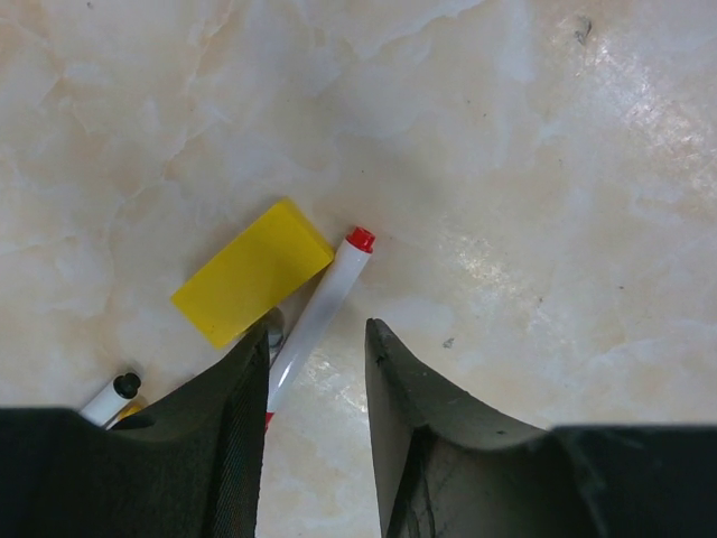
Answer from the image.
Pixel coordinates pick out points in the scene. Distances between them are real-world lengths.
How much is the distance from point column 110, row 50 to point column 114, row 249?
As the crow flies, point column 110, row 50 to point column 114, row 249 is 64mm.
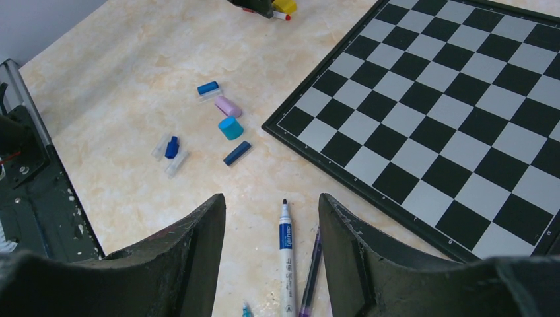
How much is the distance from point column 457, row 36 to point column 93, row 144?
As the crow flies, point column 457, row 36 to point column 93, row 144 is 571mm.
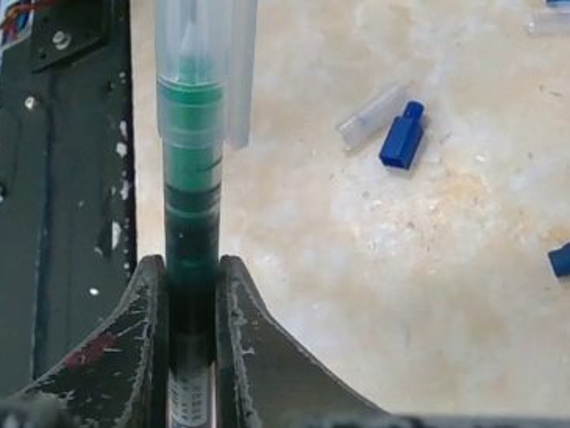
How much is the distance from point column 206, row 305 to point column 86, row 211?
As the crow flies, point column 206, row 305 to point column 86, row 211 is 301mm.
